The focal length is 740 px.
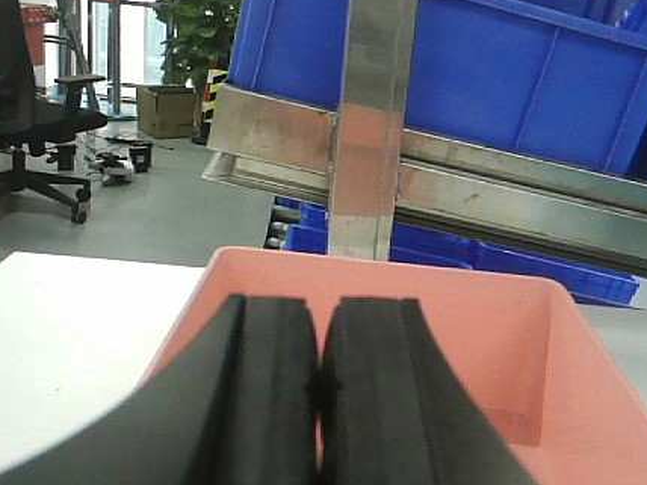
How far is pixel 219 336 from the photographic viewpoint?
10.1 cm

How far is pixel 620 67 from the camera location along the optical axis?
758 mm

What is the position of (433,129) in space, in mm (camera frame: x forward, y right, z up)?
(790, 117, 121)

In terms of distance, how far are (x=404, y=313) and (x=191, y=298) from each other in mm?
337

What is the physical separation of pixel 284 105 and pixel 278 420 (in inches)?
27.56

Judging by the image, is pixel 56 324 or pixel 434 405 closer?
pixel 434 405

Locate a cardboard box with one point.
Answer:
(165, 111)

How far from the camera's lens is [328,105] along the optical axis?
2.561 feet

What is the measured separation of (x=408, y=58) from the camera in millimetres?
707

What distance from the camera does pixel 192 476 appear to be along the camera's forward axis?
7.1cm

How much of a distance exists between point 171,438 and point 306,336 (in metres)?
0.033

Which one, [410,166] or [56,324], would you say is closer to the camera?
[56,324]

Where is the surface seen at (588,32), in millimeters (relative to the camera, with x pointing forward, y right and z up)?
(760, 271, 215)

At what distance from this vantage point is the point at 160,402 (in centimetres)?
8.4

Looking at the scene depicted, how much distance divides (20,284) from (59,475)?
66.8cm

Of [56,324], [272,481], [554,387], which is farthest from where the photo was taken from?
[56,324]

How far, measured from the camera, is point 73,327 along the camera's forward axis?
62.0 centimetres

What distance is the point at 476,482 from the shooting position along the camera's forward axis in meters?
0.076
